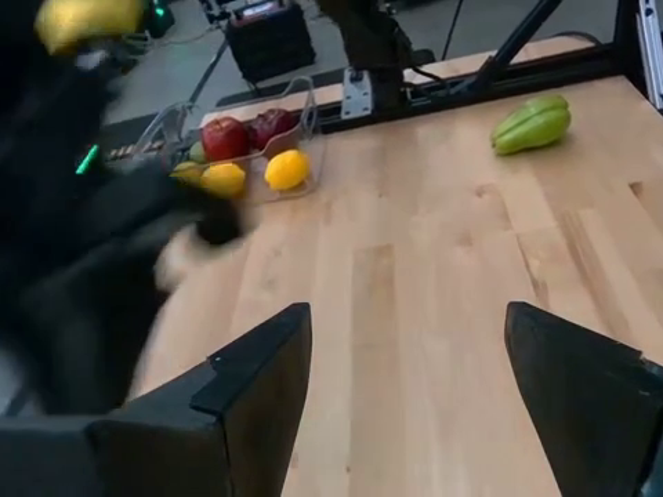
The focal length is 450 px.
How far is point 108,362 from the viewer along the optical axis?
8.03 inches

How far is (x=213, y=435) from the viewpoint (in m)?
0.06

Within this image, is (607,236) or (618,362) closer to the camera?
(618,362)

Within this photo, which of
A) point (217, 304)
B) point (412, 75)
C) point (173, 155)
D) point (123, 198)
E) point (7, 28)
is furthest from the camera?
point (412, 75)

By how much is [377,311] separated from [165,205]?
322 millimetres

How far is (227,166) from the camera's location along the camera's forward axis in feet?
2.19

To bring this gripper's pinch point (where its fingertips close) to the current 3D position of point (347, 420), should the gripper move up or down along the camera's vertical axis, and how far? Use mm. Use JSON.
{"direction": "down", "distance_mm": 133}

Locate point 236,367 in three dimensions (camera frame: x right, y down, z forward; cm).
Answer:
(-1.5, 1.9, 7.3)

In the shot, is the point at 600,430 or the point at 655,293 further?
the point at 655,293

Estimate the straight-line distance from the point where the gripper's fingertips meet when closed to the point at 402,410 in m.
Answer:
0.31

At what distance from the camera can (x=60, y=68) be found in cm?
23.7

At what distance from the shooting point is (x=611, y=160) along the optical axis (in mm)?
532

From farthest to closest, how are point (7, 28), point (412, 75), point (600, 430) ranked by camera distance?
point (412, 75) → point (7, 28) → point (600, 430)

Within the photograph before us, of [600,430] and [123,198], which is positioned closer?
[600,430]

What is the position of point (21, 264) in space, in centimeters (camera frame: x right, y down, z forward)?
(-13.5, 0.7, 20.6)

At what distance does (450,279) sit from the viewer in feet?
1.55

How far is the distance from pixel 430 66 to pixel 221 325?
609mm

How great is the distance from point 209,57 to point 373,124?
3663 millimetres

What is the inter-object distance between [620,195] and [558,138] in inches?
5.39

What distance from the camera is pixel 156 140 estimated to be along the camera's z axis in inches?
28.46

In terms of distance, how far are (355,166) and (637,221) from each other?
0.38 metres

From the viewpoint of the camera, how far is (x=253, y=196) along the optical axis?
685 mm

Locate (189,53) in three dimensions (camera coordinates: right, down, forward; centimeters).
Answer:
(-127.0, -176.6, 415.5)

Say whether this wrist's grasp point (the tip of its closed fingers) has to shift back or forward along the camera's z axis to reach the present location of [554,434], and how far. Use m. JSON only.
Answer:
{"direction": "back", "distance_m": 0.027}

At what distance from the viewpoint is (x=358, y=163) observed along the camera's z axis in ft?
2.22

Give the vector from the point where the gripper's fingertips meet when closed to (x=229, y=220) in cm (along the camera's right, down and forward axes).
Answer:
(-6.5, -3.3, 10.2)

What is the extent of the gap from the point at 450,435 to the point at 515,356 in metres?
0.30
